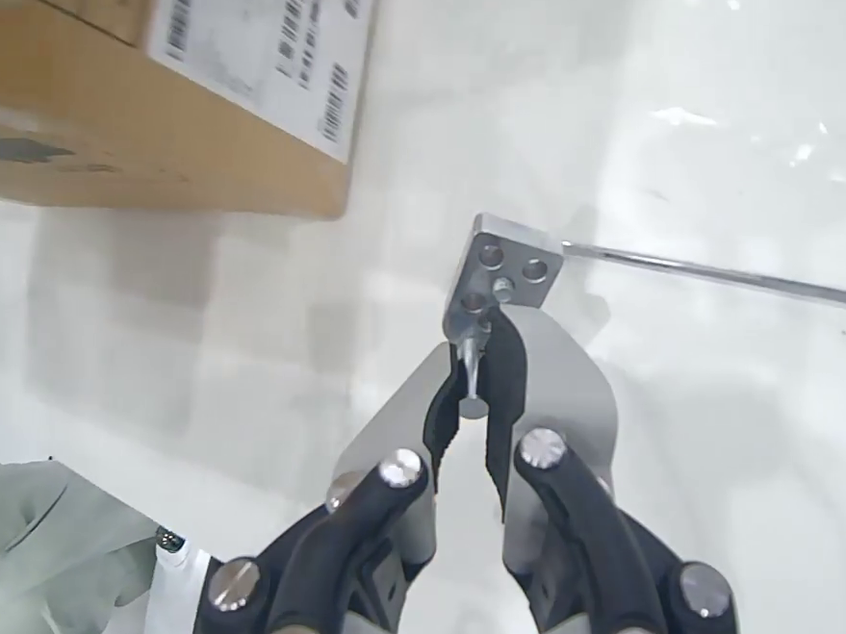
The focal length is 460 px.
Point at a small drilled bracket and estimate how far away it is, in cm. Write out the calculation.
Location: (514, 256)
Opposite edges: (456, 272), (542, 303)
Size in pixels = sqrt((542 - 456)^2 + (303 - 272)^2) = 91 px
Actual size: about 2.6 cm
Depth = focal length * actual size / size in pixels = 460 * 2.6 / 91 = 13.1 cm
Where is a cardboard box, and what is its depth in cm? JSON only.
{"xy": [99, 30], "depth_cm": 11.7}
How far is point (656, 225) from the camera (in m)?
0.17
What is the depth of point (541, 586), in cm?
8.3
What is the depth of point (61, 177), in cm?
19.7
